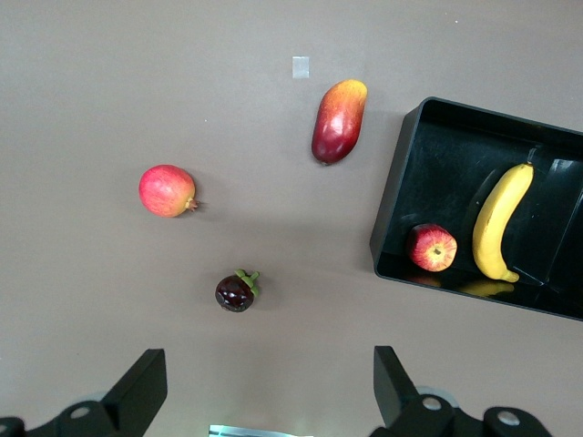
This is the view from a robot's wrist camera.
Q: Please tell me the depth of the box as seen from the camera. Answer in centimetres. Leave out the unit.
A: 53.7
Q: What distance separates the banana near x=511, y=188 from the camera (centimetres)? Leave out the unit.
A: 51.6
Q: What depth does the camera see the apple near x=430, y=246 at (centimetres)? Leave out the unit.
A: 50.7
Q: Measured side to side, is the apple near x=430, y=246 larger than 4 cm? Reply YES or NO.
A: YES
